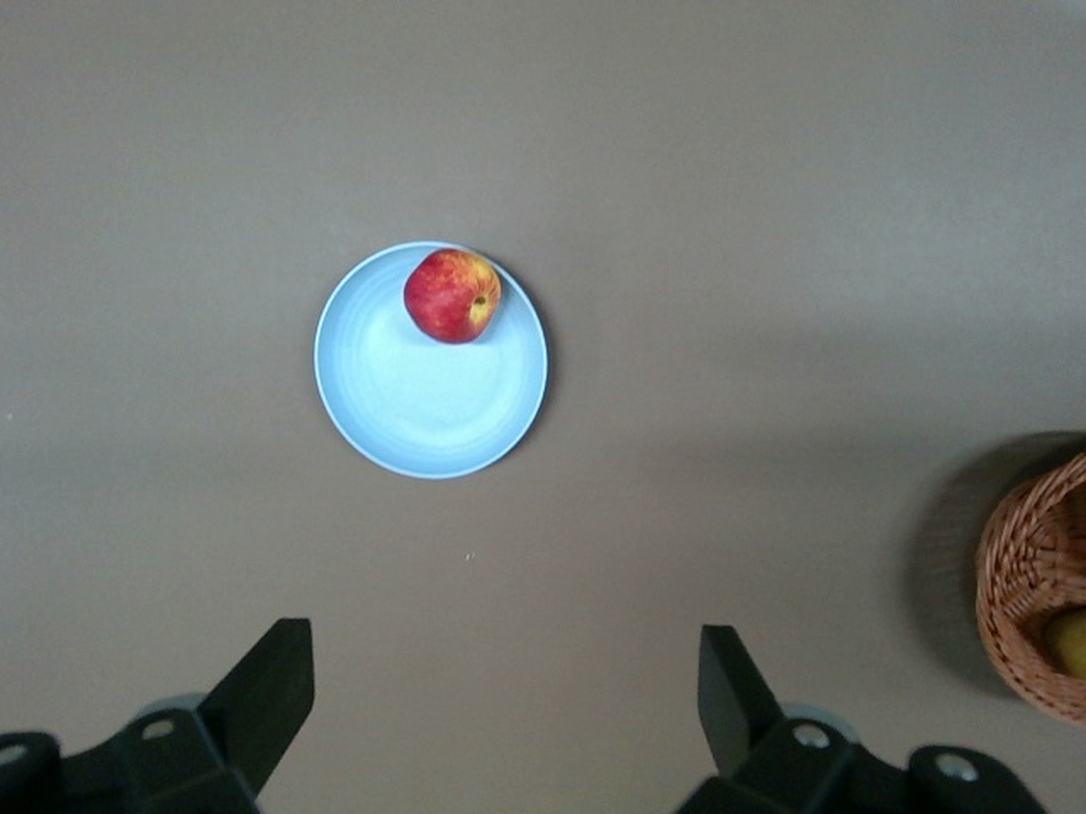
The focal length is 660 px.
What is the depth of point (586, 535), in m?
0.594
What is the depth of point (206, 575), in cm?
62.9
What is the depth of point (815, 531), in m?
0.578
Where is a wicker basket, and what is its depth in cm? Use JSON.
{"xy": [1030, 555], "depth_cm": 55.2}
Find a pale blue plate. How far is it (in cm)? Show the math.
Position in the image: (428, 407)
Edge pixels: (314, 360), (547, 360)
Size in pixels = 547 - 314 = 233 px
True size: about 19.8 cm
Distance = focal length * true size / size in pixels = 660 * 19.8 / 233 = 56.1 cm
